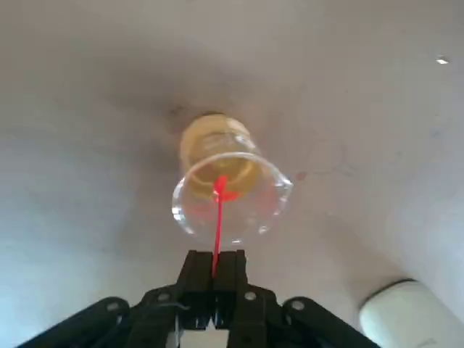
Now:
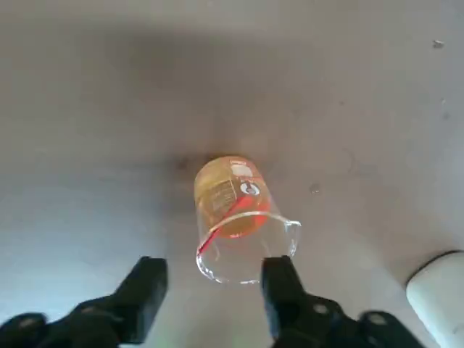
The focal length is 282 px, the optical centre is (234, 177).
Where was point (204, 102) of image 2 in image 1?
[216, 49]
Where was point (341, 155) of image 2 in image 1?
[332, 148]
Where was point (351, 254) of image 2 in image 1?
[316, 261]
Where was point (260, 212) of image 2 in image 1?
[254, 156]
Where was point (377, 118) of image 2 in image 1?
[373, 119]
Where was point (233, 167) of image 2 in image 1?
[229, 122]
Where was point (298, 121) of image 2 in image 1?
[301, 99]
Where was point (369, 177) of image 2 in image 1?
[352, 179]
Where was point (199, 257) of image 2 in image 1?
[178, 192]
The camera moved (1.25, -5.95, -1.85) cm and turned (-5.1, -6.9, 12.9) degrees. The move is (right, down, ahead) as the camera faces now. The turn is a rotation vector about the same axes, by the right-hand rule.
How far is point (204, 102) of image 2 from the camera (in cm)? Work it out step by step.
Match in image 1: (216, 49)
Lens distortion: small
Without the rotation = (216, 49) rotated by (5.1, 6.9, -12.9) degrees = (218, 22)
Parallax in y = 22 - 102 = -80 px
Pixels from centre = 22 - 177 = -155 px
Depth = (focal length * move down - pixels from centre * move ahead) / parallax = (282 * (-5.95) - (-155) * (-1.85)) / (-80) = (-1677.9 - 286.75) / (-80) = -1964.65 / (-80) = 24.6 cm
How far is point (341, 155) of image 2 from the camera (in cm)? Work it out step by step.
Match in image 1: (332, 148)
Lens distortion: small
Without the rotation = (332, 148) rotated by (5.1, 6.9, -12.9) degrees = (361, 94)
Parallax in y = 94 - 155 = -61 px
Pixels from centre = 94 - 177 = -83 px
Depth = (focal length * move down - pixels from centre * move ahead) / parallax = (282 * (-5.95) - (-83) * (-1.85)) / (-61) = (-1677.9 - 153.55) / (-61) = -1831.45 / (-61) = 30.0 cm
